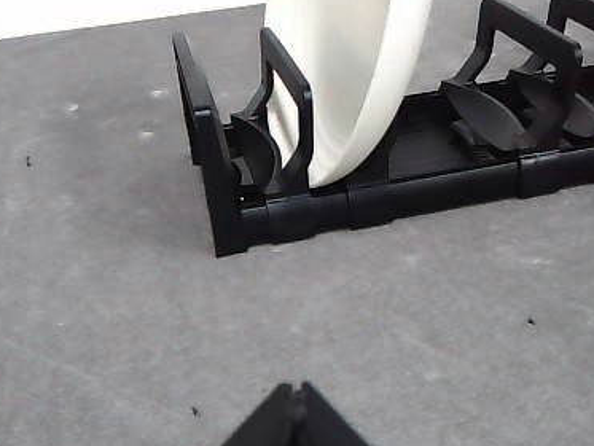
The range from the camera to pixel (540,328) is 301 millimeters.
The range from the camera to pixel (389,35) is 288 millimeters.
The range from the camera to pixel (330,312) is 318 millimeters.
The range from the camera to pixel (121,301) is 334 millimeters.
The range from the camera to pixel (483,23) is 447 millimeters.
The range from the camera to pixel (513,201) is 386 millimeters.
